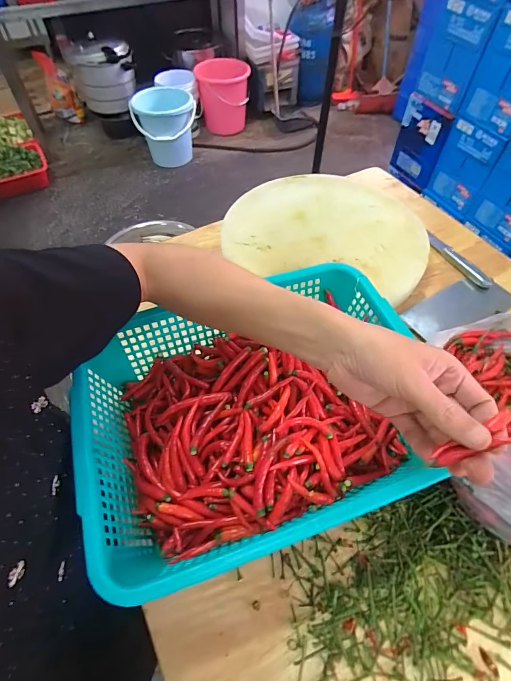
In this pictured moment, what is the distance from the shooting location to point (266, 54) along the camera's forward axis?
7.419 feet

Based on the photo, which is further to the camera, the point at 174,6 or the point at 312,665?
the point at 174,6

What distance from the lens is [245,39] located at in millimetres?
2222

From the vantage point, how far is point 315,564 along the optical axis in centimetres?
38.9

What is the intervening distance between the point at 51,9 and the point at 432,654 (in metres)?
2.71

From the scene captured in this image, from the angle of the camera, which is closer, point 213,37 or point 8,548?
point 8,548

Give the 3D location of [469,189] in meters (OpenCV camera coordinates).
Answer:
(0.807, -0.568, 1.329)

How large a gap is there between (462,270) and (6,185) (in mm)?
2270

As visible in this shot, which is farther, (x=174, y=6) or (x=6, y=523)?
(x=174, y=6)

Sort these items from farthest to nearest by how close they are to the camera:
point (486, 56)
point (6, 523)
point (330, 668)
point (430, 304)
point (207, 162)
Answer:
point (207, 162) → point (486, 56) → point (430, 304) → point (330, 668) → point (6, 523)

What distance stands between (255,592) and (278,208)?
24.15 inches

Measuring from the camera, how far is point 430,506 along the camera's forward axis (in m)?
0.41

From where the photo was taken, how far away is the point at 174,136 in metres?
2.04

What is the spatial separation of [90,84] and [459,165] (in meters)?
2.08

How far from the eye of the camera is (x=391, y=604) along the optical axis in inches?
14.51

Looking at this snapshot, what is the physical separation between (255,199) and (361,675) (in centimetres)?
71.0

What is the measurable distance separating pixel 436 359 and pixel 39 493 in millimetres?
341

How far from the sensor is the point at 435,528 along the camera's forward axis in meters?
0.40

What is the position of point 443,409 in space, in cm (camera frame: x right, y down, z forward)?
(13.6, 5.0, 25.4)

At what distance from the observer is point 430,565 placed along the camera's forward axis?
0.38m

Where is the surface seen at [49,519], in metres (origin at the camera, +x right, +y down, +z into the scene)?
(-0.179, 0.156, 0.306)

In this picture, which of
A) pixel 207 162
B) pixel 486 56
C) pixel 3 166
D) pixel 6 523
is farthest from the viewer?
pixel 207 162

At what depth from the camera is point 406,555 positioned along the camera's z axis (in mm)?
390
